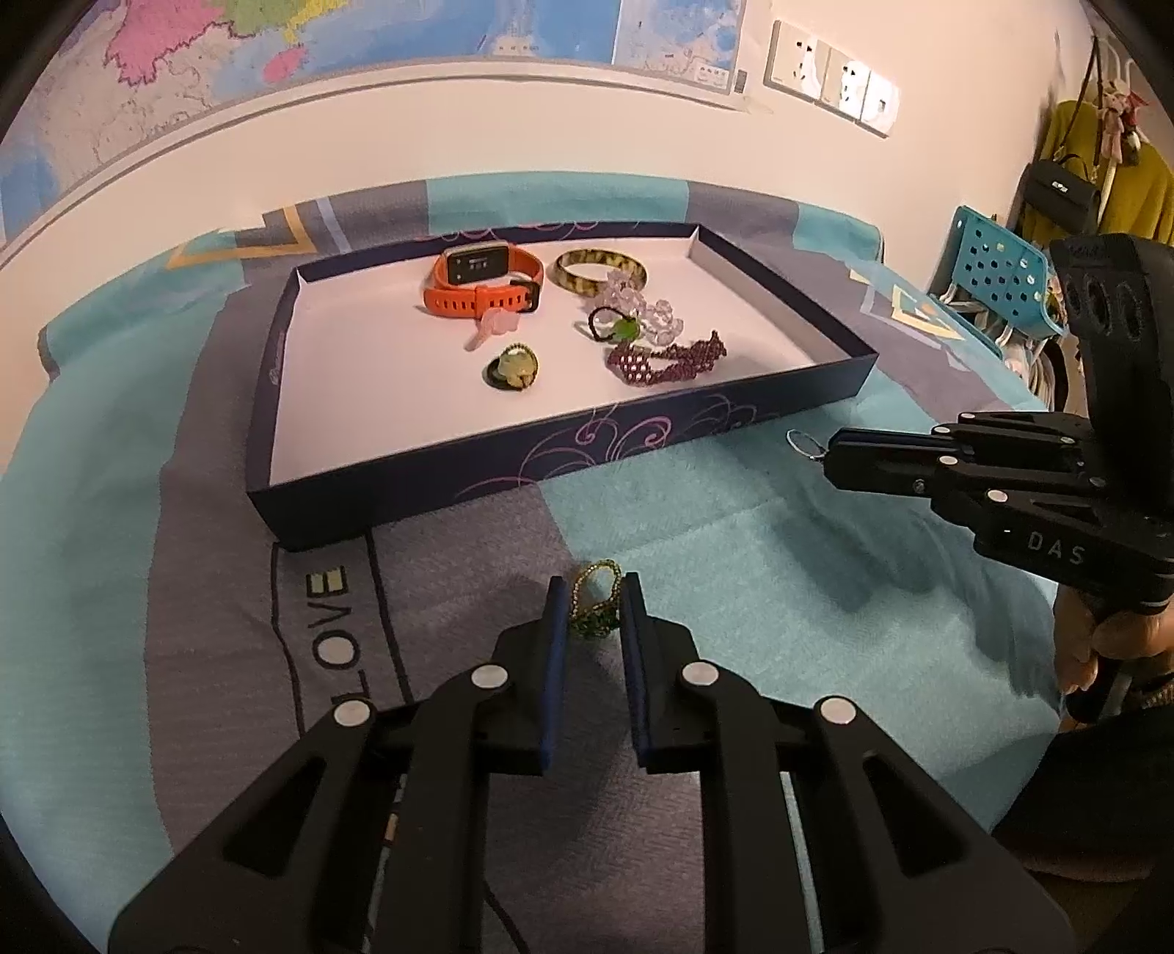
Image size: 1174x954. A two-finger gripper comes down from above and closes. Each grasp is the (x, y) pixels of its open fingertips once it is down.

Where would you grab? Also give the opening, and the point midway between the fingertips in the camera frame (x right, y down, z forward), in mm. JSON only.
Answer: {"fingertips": [[463, 375], [559, 374]], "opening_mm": 44, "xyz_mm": [-35, -44, 196]}

